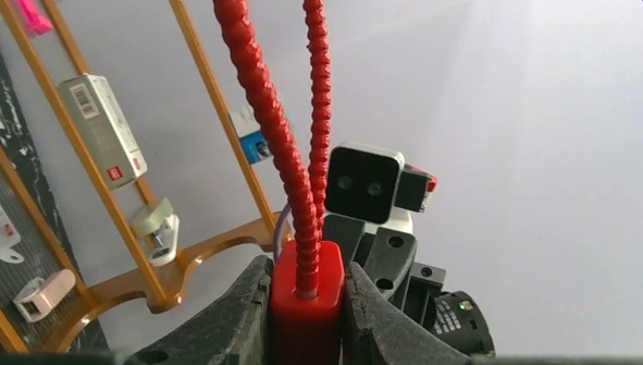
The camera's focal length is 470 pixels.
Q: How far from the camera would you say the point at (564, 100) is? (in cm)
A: Roughly 75.1 cm
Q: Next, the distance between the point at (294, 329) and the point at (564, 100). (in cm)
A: Roughly 76.5 cm
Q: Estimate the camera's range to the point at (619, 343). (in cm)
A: Roughly 72.7 cm
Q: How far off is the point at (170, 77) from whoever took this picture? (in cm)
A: Roughly 77.3 cm
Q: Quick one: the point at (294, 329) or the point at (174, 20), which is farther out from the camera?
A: The point at (174, 20)
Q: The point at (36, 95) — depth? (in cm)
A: Roughly 71.4 cm
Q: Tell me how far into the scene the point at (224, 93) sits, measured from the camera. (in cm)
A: Roughly 77.7 cm
